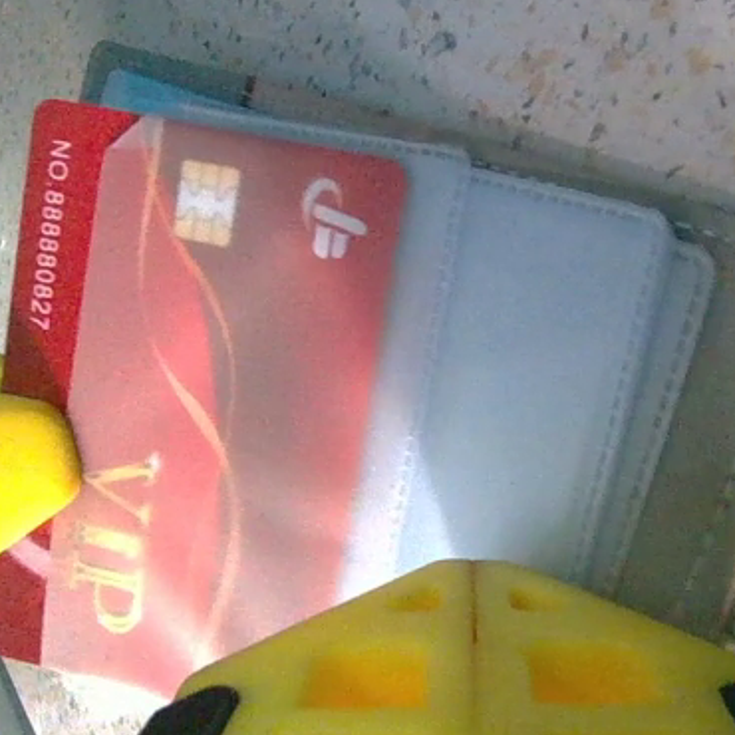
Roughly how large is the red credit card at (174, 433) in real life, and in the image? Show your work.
Real span ≈ 8.4 cm
Opposite edges: (132, 683), (225, 132)
Span in the image = sqrt((225 - 132)^2 + (683 - 132)^2) = 559 px
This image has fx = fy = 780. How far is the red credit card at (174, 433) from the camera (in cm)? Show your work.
Depth = focal length * real span / span in the image = 780 * 8.4 / 559 = 11.7 cm
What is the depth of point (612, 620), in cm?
7.4
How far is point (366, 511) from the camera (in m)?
0.104
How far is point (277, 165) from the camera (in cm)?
10.5
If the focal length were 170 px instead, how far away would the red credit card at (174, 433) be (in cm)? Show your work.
Depth = focal length * real span / span in the image = 170 * 8.4 / 559 = 2.6 cm
